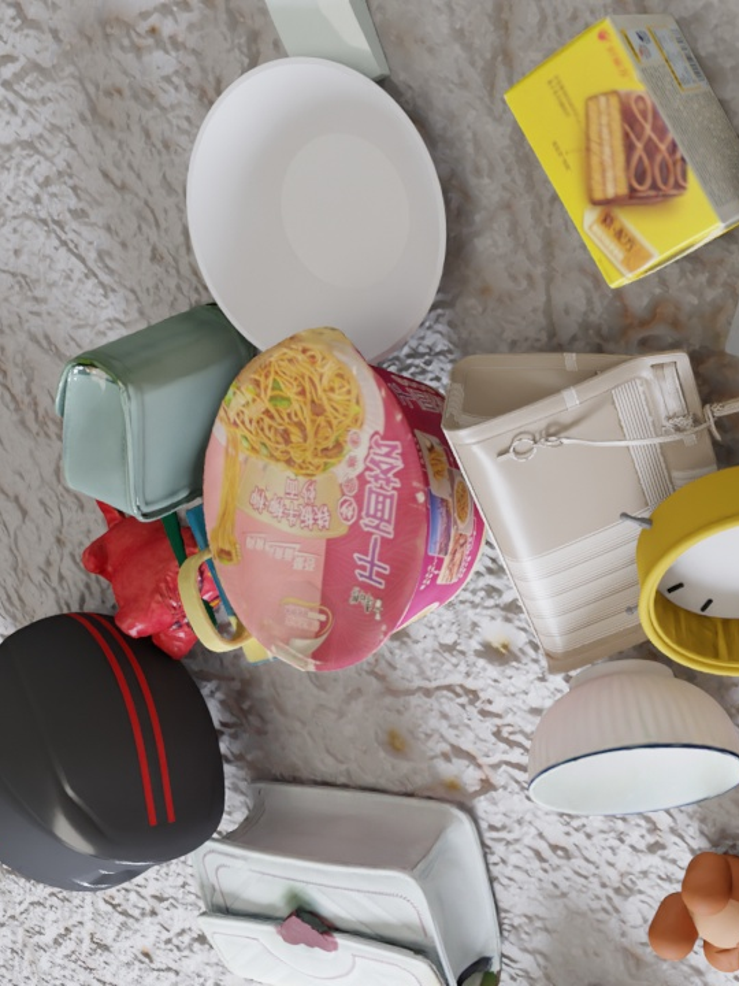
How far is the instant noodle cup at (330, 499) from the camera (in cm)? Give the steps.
Edge pixels: (330, 327), (330, 670)
Physical size ≈ 19.0 cm
Apparent size = 670 − 327 = 343 px
Focal length ≈ 1260 px
Depth = focal length × physical size ÷ apparent size = 1260 × 19.0 ÷ 343 = 69.8 cm
